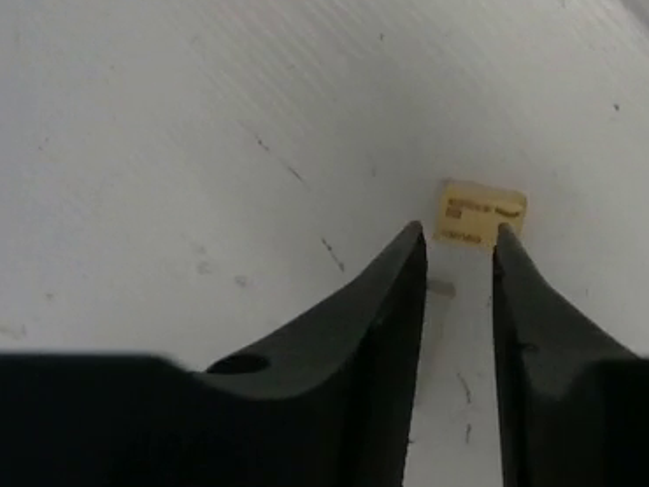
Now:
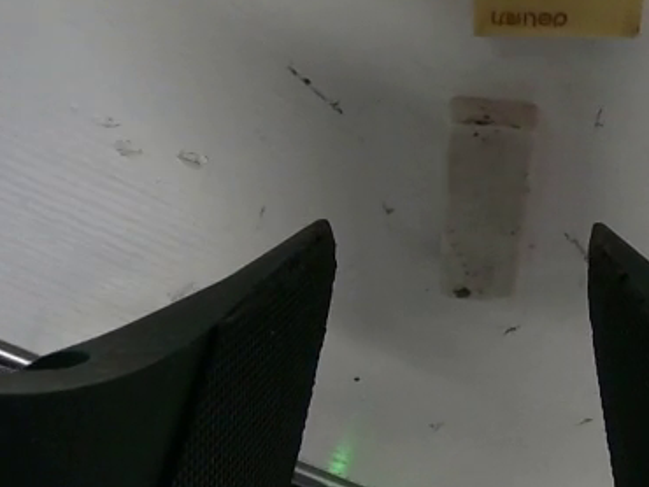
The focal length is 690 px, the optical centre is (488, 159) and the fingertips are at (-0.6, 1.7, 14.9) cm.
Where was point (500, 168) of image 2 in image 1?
[429, 317]
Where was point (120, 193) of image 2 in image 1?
[185, 296]
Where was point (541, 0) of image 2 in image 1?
[469, 228]
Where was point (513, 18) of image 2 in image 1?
[453, 235]
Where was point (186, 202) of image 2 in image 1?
[226, 308]
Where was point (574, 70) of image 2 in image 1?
[479, 270]
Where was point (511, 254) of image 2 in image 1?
[426, 378]
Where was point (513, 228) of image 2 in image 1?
[429, 359]
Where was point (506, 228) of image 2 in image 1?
[425, 357]
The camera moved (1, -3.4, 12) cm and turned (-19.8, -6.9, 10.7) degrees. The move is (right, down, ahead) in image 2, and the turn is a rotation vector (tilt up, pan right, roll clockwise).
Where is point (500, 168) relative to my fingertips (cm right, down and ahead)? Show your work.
Same point in image 1: (429, 317)
Lens distortion: small
With the camera's turn undone = (429, 317) rotated by (19.8, 6.9, -10.7) degrees = (520, 77)
Parallax in y = 77 - 168 = -91 px
Pixels from centre = 77 - 159 = -82 px
Depth = (focal length · move down - pixels from centre · move ahead) / parallax = (690 · (-3.4) - (-82) · 12) / (-91) = (-2346 - (-984)) / (-91) = -1362 / (-91) = 15.0 cm
Right of the camera = (x - centre x) · depth / focal length = (500 - 488) · 15.0 / 690 = 0.3 cm
Down from the camera = (y - centre y) · depth / focal length = (168 - 159) · 15.0 / 690 = 0.2 cm
From the fingertips = (right, down, depth) - fingertips = (0.3, 0.2, 15.0) - (-0.6, 1.7, 14.9) = (0.9, -1.5, 0.1) cm
Between the fingers? maybe
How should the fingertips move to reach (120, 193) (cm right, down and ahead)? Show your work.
Same point in image 1: (185, 296)
Lens distortion: small
With the camera's turn undone = (185, 296) rotated by (19.8, 6.9, -10.7) degrees = (291, 99)
Parallax in x = 291 - 120 = 171 px
Pixels from centre = 291 - 488 = -197 px
Depth = (focal length · move right - pixels from centre · move ahead) / parallax = (690 · 1 - (-197) · 12) / 171 = (690 - (-2364)) / 171 = 3054 / 171 = 17.9 cm
Right of the camera = (x - centre x) · depth / focal length = (120 - 488) · 17.9 / 690 = -9.5 cm
Down from the camera = (y - centre y) · depth / focal length = (193 - 159) · 17.9 / 690 = 0.9 cm
From the fingertips = (right, down, depth) - fingertips = (-9.5, 0.9, 17.9) - (-0.6, 1.7, 14.9) = (-8.9, -0.8, 3.0) cm
Between the fingers? no
